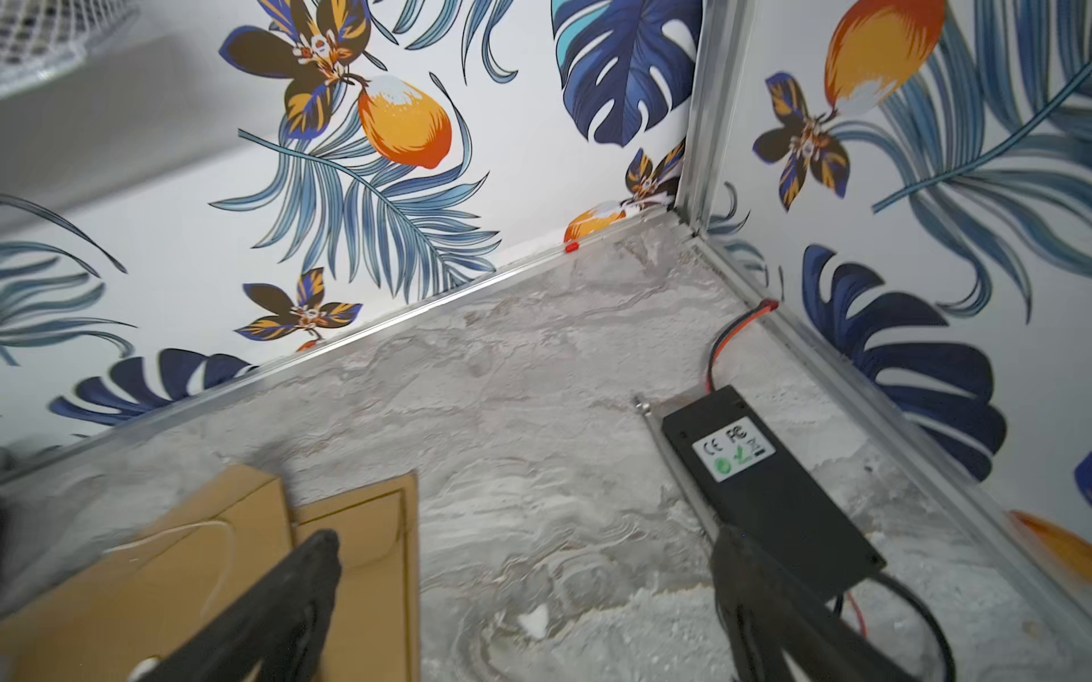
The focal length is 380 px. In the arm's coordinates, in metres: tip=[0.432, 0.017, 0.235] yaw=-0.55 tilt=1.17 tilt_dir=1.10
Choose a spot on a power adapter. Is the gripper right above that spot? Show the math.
Power adapter: at (768, 490)
Where the gripper would land: (584, 636)
Offset right in the picture ≈ 0.141 m
Offset up in the picture ≈ 0.077 m
Picture right, in the arm's axes = (cos(yaw), sin(yaw)) = (cos(-0.55), sin(-0.55)) = (0.853, -0.523)
Picture up, in the arm's axes = (-sin(yaw), cos(yaw)) = (0.523, 0.853)
Move = offset right × picture right + offset up × picture up = 0.141 × (0.853, -0.523) + 0.077 × (0.523, 0.853) = (0.161, -0.008) m
Target = tip + move = (0.432, 0.017) + (0.161, -0.008) = (0.593, 0.009) m
Length of the move = √(0.161² + (-0.008)²) = 0.161 m
Lined up (within 0.02 m)? 0.161 ≥ 0.02, so no
